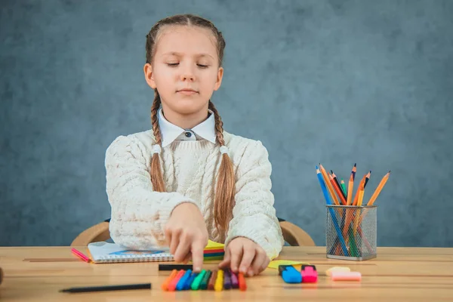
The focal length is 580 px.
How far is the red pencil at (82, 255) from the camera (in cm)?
103.4
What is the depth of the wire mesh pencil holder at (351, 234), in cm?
105.3
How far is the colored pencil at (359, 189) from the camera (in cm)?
108.4
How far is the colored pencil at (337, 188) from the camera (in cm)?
110.1
